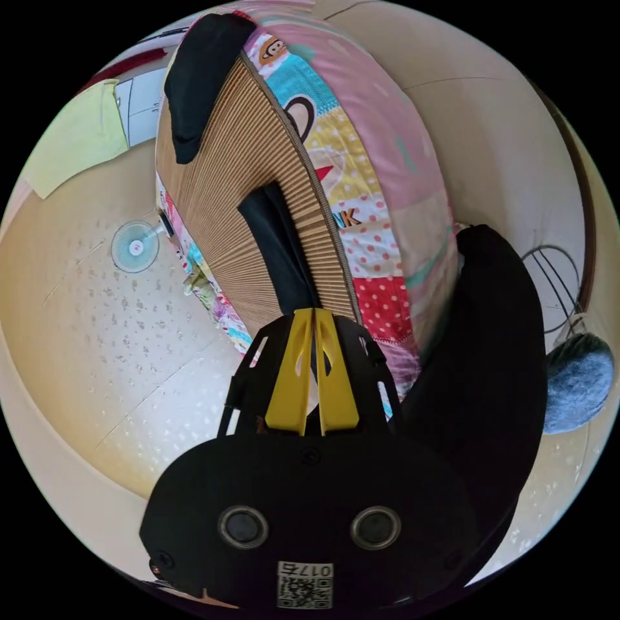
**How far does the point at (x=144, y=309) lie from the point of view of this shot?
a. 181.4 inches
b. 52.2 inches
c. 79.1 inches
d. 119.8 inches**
b.

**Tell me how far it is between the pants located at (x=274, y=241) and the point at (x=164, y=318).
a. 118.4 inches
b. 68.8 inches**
b.

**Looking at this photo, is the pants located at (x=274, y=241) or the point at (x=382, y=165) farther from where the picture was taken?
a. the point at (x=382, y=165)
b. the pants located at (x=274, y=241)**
b.

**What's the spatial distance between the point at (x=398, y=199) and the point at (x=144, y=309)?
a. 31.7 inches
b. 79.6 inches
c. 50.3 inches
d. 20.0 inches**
b.

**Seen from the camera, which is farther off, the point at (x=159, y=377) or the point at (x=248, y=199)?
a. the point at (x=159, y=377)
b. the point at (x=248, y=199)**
a.

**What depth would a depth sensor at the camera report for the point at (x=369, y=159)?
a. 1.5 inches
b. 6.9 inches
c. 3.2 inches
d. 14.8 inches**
b.

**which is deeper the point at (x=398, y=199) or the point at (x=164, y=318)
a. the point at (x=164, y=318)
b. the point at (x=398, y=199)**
a.

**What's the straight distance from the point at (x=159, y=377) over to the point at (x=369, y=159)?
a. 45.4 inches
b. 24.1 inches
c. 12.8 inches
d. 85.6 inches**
d.

